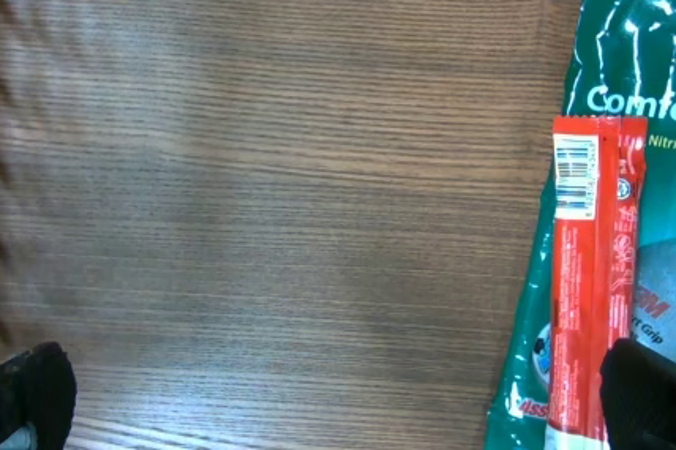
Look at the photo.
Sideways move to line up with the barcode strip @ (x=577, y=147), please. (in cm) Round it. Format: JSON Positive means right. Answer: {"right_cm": 9}
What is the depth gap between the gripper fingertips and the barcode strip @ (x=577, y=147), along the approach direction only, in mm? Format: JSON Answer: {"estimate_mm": 110}
